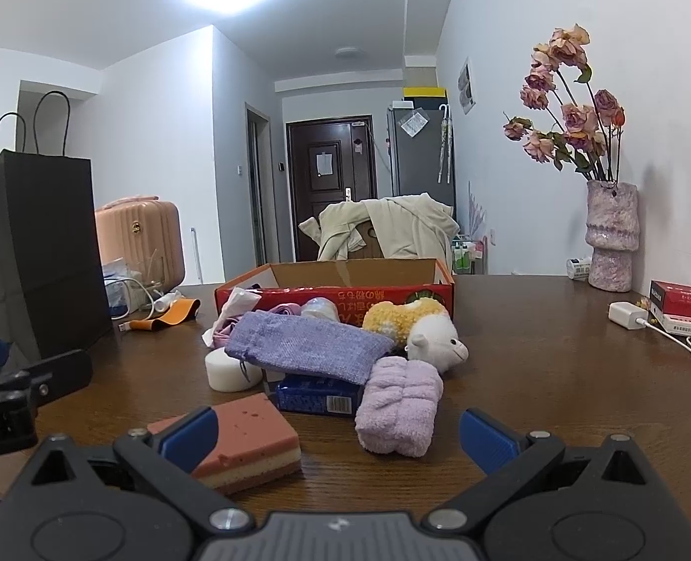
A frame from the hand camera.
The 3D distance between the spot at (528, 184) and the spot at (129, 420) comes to 1.52 m.
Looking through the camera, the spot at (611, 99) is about 0.50 m away.
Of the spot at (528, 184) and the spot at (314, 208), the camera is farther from the spot at (314, 208).
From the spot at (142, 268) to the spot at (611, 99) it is 1.02 m.
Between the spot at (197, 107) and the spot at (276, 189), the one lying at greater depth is the spot at (276, 189).
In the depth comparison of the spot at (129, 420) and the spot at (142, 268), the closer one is the spot at (129, 420).
